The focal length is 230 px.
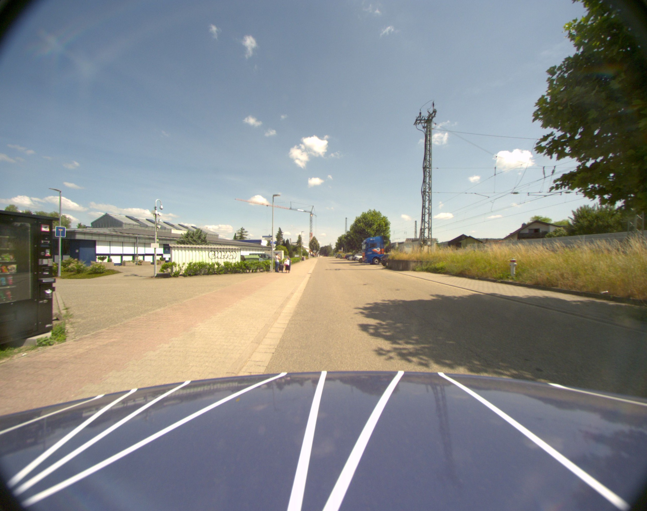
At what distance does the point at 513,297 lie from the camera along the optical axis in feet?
27.6

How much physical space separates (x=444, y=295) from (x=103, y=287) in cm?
1684

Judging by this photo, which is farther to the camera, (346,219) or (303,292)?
(346,219)

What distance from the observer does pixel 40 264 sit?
11.7 feet

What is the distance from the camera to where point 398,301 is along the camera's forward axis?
8195mm

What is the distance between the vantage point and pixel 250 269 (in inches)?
696

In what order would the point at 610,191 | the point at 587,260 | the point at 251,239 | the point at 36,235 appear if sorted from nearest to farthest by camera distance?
the point at 36,235, the point at 610,191, the point at 587,260, the point at 251,239

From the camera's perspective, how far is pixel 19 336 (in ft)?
11.0

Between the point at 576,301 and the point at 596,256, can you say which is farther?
the point at 596,256

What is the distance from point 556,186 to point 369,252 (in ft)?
79.6

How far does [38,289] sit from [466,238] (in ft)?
261

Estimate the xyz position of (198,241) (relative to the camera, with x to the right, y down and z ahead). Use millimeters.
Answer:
(-15048, -1993, 26983)

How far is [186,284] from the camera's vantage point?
1248cm

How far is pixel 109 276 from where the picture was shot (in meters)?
17.0

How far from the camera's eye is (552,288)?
8.55 meters

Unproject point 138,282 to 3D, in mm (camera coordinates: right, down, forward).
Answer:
(-11646, 1516, 14194)

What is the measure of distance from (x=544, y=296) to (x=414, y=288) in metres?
4.59

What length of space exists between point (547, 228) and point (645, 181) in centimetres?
6486

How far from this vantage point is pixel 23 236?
339 centimetres

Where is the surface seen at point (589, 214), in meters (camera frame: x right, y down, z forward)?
(32.98, -5.40, 28.32)

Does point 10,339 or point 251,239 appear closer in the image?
point 10,339

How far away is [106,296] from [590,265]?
18.2 meters

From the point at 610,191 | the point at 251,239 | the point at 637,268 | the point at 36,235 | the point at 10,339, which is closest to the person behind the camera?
the point at 10,339
